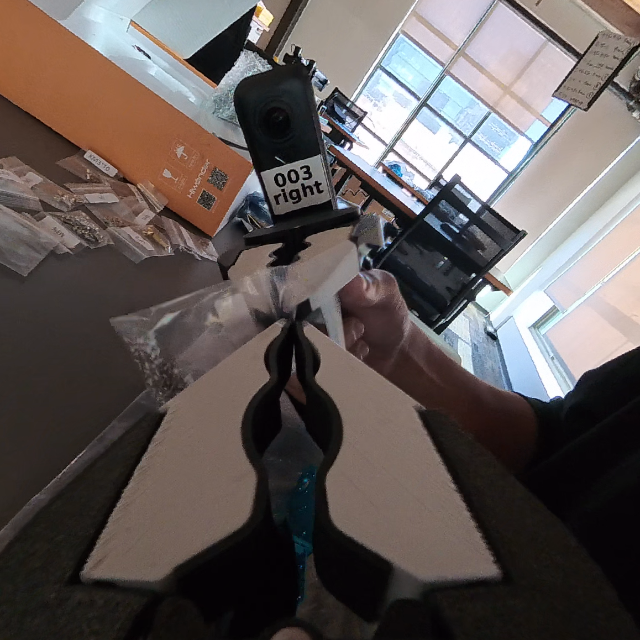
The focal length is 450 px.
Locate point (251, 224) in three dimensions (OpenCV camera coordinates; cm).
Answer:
(-8.5, -11.0, 55.3)

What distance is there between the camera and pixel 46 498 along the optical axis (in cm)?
16.8

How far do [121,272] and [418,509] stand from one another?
1.026 feet

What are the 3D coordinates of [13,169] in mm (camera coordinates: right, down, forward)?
(-237, -112, 346)

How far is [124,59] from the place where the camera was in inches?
21.35

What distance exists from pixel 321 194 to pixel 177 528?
25.5 centimetres

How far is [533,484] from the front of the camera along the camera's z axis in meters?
0.332

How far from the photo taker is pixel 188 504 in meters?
0.070

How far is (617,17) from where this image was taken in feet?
16.041

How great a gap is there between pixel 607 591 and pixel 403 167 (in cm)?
455.5

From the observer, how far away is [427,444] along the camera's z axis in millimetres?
85

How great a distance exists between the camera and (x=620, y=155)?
5351mm

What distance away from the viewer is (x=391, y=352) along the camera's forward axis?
1.060ft

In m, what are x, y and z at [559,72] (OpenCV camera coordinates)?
(2.657, -2.704, 5.496)

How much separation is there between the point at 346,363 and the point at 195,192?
0.394 metres

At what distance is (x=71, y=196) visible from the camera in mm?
363
